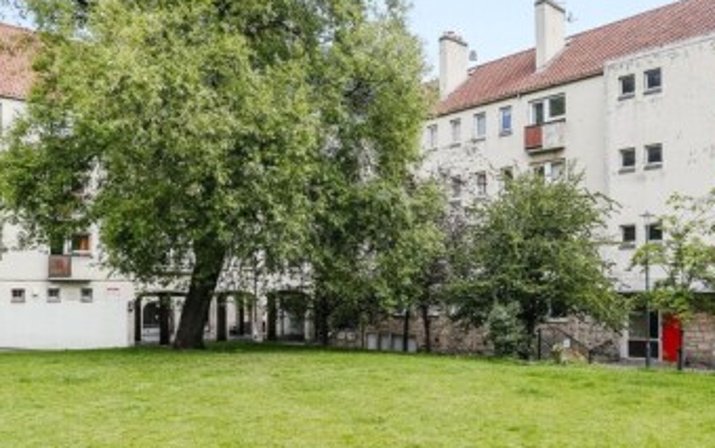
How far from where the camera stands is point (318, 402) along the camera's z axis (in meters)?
12.1

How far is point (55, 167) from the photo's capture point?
69.4ft

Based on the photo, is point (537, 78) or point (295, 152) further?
point (537, 78)

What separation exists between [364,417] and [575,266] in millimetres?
13535

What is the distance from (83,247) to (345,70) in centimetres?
2036

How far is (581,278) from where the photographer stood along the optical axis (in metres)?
22.4

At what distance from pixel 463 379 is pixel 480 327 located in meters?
9.48

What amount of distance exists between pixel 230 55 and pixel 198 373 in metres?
7.92

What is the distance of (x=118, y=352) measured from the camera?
898 inches

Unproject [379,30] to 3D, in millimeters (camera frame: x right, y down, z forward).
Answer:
(720, -5618, 21700)

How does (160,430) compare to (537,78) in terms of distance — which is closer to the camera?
(160,430)

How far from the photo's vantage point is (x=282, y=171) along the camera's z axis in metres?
17.8

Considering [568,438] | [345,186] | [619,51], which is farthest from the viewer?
[619,51]

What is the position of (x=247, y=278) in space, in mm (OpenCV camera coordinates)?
(-3545, 1836, 23919)

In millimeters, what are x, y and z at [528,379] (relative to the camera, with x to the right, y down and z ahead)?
(3705, 3360, 14960)

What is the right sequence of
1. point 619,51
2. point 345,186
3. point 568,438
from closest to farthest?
1. point 568,438
2. point 345,186
3. point 619,51

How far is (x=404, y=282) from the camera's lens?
71.6 ft

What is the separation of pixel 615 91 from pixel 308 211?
16419mm

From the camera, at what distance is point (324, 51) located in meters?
21.8

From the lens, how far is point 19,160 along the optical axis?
69.4 feet

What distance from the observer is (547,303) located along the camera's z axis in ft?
75.5

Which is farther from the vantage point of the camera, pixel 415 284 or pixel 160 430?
pixel 415 284

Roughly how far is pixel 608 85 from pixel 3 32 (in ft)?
95.7
